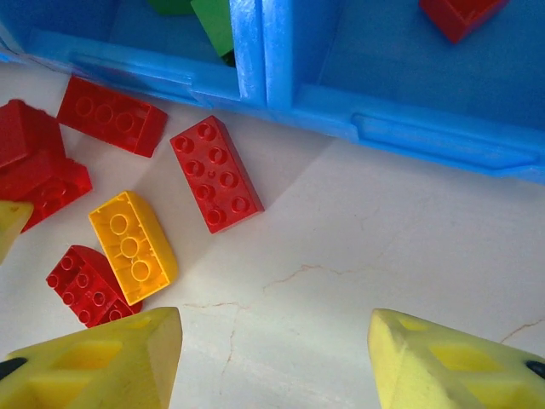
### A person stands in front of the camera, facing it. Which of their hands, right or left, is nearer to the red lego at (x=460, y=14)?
Left

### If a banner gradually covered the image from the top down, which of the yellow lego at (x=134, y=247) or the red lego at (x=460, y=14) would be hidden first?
The red lego

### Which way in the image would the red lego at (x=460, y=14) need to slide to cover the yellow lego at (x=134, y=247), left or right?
Left

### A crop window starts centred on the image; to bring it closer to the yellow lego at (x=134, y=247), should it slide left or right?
Left

